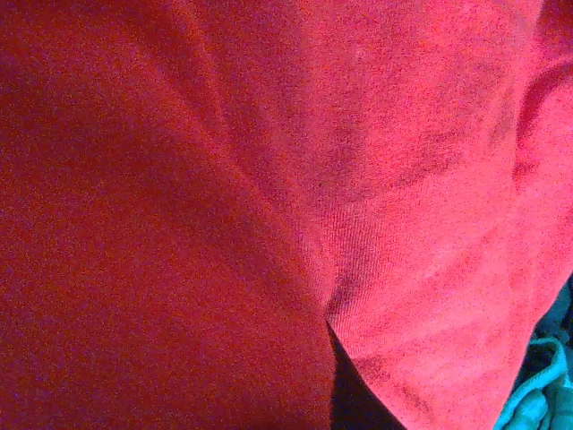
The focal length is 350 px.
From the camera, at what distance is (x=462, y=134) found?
0.382 ft

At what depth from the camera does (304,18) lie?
3.51 inches

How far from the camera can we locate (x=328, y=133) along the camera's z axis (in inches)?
3.82

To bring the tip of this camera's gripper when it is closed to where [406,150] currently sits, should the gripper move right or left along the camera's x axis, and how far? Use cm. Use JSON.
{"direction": "right", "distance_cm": 3.5}

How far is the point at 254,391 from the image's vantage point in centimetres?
5.9

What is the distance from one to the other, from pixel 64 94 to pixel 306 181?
0.187 feet

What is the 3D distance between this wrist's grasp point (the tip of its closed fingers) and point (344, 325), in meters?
0.016

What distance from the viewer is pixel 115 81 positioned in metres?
0.065

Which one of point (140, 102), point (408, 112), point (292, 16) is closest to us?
point (140, 102)

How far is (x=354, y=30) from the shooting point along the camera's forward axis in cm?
9.7

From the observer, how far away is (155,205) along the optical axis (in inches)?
2.62

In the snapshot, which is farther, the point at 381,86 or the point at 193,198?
the point at 381,86

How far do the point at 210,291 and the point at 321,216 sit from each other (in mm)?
41

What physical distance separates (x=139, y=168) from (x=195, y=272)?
2.2 centimetres

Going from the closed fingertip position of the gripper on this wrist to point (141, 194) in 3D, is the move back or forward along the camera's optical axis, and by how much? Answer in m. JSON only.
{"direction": "back", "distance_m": 0.030}

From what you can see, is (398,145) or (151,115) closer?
(151,115)

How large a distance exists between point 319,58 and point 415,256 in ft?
0.217

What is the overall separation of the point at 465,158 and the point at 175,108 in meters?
0.095

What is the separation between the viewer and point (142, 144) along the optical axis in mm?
67

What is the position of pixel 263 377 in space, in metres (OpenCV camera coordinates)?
(-0.004, 0.029, 0.062)

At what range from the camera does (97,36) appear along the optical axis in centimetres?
6.4

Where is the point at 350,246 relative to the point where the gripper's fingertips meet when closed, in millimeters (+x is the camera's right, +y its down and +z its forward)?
(16, -24, 5)

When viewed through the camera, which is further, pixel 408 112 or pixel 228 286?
pixel 408 112

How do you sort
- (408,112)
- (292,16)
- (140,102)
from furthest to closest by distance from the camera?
1. (408,112)
2. (292,16)
3. (140,102)

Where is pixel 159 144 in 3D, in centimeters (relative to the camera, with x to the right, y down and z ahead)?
(-2.5, -1.4, 6.8)

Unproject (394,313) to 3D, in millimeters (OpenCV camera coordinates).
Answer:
(34, 31, 110)
